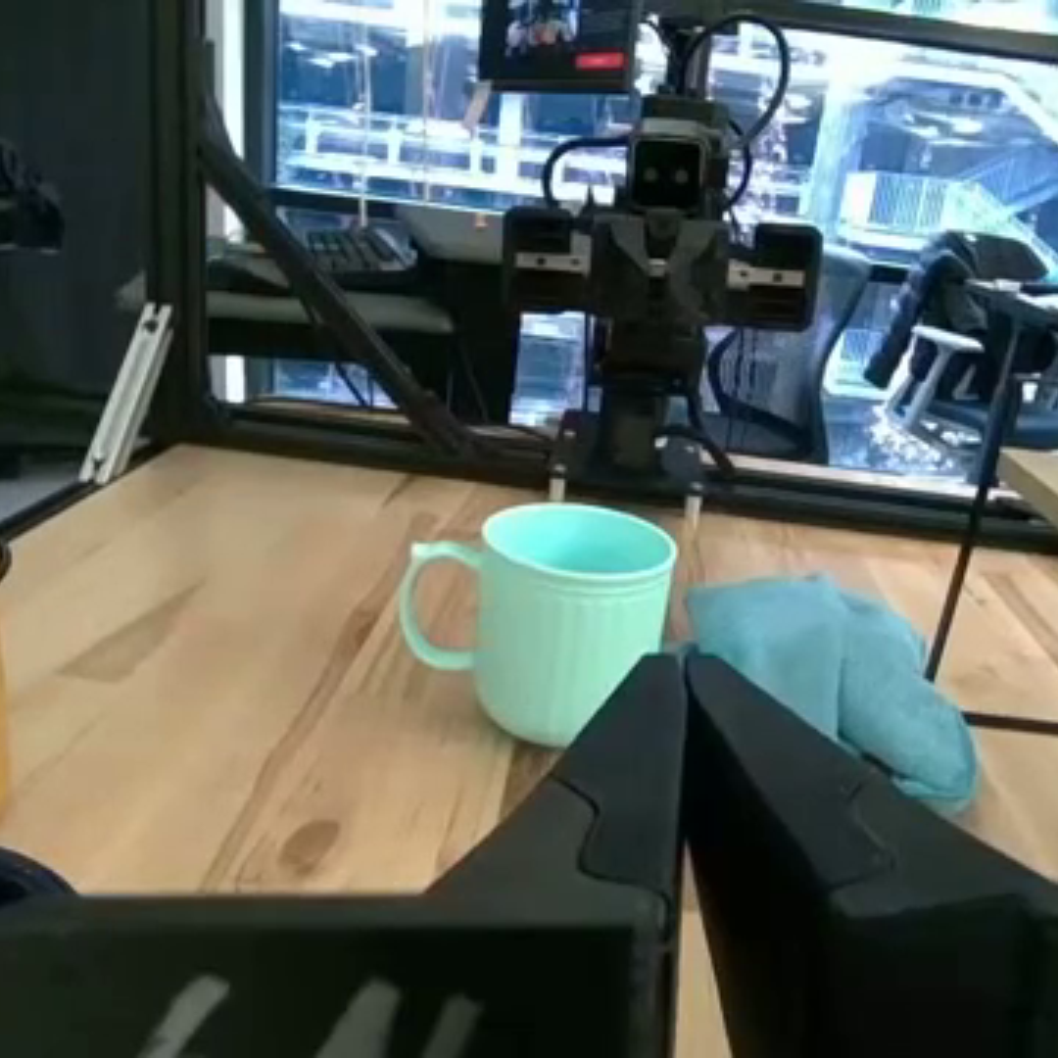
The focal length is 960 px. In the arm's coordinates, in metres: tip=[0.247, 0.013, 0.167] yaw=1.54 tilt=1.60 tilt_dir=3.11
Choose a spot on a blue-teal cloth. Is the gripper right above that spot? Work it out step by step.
Blue-teal cloth: at (821, 645)
Spot straight below the gripper: below the picture
Gap right in the picture ≈ 0.111 m
Gap up in the picture ≈ 0.313 m
Picture right, in the arm's axes = (cos(yaw), sin(yaw)) = (cos(1.54), sin(1.54)) = (0.031, 1.000)
Picture up, in the arm's axes = (-sin(yaw), cos(yaw)) = (-1.000, 0.031)
Move = gap right × picture right + gap up × picture up = 0.111 × (0.031, 1.000) + 0.313 × (-1.000, 0.031) = (-0.310, 0.121) m
New position = tip + move = (0.247, 0.013) + (-0.310, 0.121) = (-0.063, 0.134) m
Length of the move = √((-0.310)² + 0.121²) = 0.333 m
Lined up (within 0.02 m)? 0.333 ≥ 0.02, so no
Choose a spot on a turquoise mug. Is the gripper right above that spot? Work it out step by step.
Turquoise mug: at (586, 545)
Spot straight below the gripper: below the picture
Gap right in the picture ≈ -0.004 m
Gap up in the picture ≈ 0.331 m
Picture right, in the arm's axes = (cos(yaw), sin(yaw)) = (cos(1.54), sin(1.54)) = (0.031, 1.000)
Picture up, in the arm's axes = (-sin(yaw), cos(yaw)) = (-1.000, 0.031)
Move = gap right × picture right + gap up × picture up = -0.004 × (0.031, 1.000) + 0.331 × (-1.000, 0.031) = (-0.331, 0.006) m
New position = tip + move = (0.247, 0.013) + (-0.331, 0.006) = (-0.084, 0.019) m
Length of the move = √((-0.331)² + 0.006²) = 0.331 m
Lined up (within 0.02 m)? 0.331 ≥ 0.02, so no
